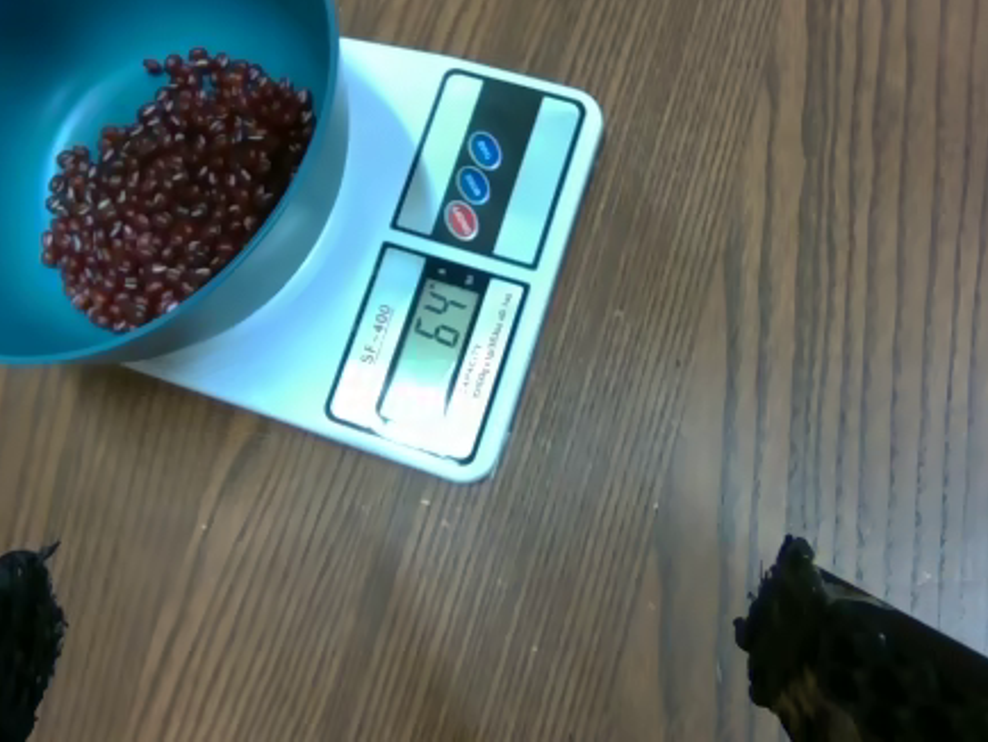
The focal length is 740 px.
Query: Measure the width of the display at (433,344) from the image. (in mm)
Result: 21
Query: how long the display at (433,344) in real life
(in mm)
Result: 50
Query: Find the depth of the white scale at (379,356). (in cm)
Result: 26
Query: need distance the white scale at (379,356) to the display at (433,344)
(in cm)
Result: 2
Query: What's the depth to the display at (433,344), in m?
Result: 0.26
